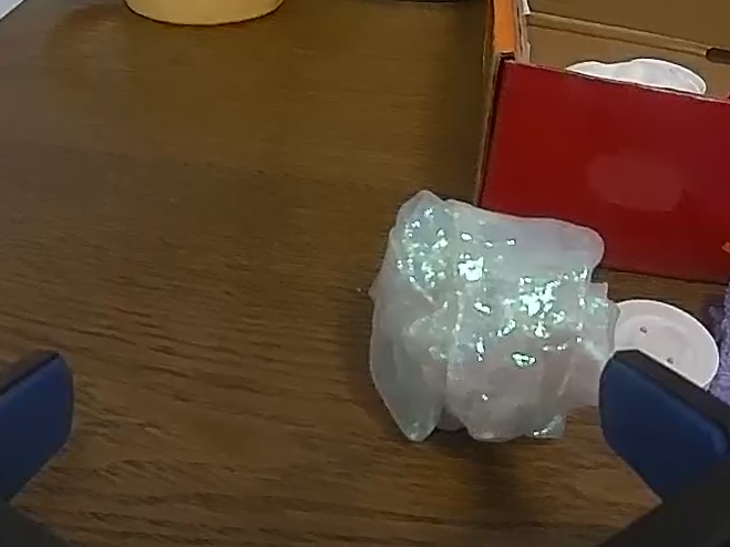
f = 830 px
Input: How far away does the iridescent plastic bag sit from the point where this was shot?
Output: 17.7 centimetres
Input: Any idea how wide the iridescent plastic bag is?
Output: 5.6 centimetres
